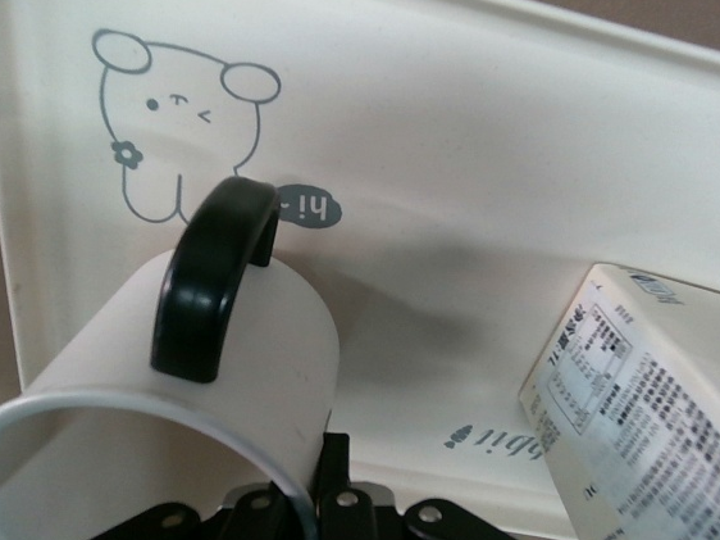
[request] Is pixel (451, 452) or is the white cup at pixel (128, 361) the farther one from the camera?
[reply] Pixel (451, 452)
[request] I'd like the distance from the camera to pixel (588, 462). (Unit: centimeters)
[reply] Around 16.7 cm
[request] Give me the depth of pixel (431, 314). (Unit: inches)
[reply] Around 7.9 in
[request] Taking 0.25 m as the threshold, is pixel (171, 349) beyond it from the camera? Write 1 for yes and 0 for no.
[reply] 0
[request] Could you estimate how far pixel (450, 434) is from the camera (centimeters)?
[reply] Around 23.1 cm
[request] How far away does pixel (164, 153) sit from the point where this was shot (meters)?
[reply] Around 0.170 m
